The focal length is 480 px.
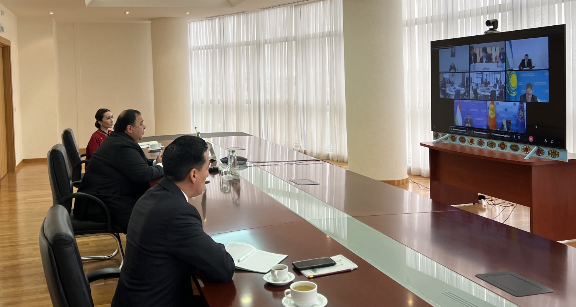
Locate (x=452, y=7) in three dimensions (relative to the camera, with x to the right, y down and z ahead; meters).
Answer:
(2.22, -1.98, 6.55)

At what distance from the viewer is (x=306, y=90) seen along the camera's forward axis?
8.91 meters

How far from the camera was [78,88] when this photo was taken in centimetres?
1017

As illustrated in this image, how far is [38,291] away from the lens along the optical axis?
3.45 meters

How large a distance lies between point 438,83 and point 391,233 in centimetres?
336

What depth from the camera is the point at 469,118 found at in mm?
4789

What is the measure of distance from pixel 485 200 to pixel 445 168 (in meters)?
1.06

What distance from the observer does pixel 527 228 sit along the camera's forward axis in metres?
4.64

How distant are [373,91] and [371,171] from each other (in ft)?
3.59

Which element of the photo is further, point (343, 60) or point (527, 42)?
point (343, 60)

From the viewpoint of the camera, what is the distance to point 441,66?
510 centimetres

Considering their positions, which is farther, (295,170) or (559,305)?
(295,170)

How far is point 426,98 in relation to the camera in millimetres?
7031

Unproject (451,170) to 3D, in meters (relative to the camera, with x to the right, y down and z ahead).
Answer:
(1.69, 0.18, 5.01)

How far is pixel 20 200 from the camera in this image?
243 inches

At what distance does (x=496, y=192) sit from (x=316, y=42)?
16.6ft

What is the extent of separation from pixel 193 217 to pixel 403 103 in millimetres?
5241

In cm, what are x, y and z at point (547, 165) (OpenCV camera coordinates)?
(210, 9, 391)

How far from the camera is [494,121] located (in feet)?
14.6

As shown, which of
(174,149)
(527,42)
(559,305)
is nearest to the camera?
(559,305)

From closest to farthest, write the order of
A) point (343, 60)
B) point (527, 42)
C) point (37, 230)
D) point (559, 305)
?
1. point (559, 305)
2. point (527, 42)
3. point (37, 230)
4. point (343, 60)

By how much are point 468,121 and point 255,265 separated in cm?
361

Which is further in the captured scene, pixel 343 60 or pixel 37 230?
pixel 343 60
